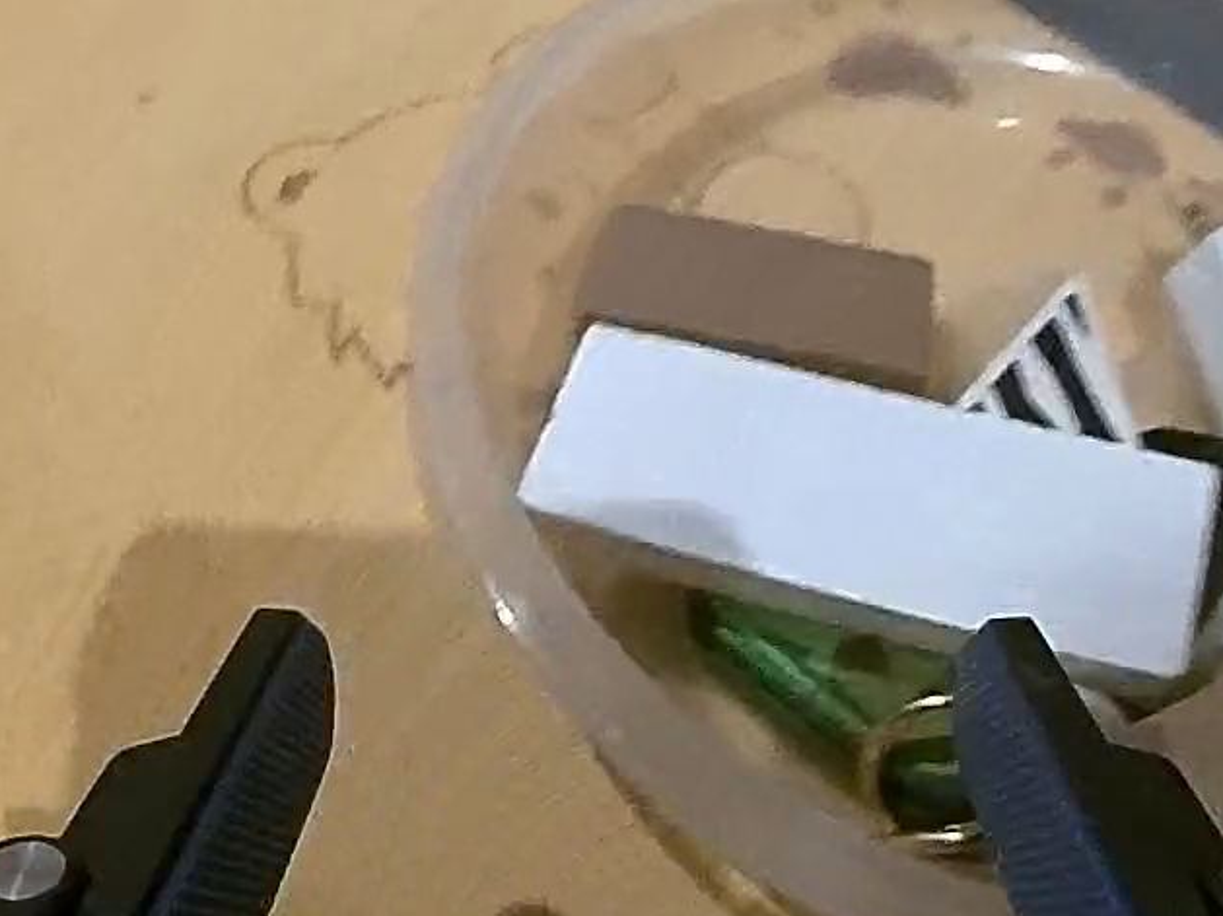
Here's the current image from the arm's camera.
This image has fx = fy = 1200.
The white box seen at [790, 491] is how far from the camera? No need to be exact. The scene depth at the white box seen at [790, 491] is 15 centimeters.
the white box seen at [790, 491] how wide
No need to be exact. The real width of the white box seen at [790, 491] is roughly 3 centimeters.
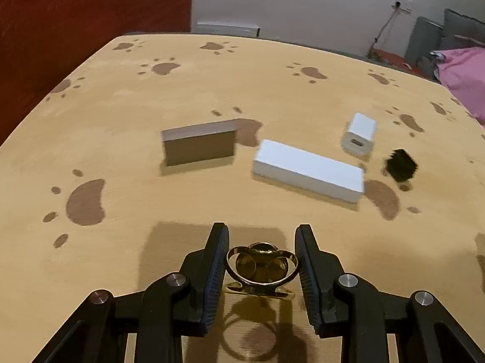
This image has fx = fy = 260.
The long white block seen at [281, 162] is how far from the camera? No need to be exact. The scene depth at the long white block seen at [281, 162] is 20 centimeters.
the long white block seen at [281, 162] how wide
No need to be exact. The real width of the long white block seen at [281, 162] is roughly 3 centimeters.
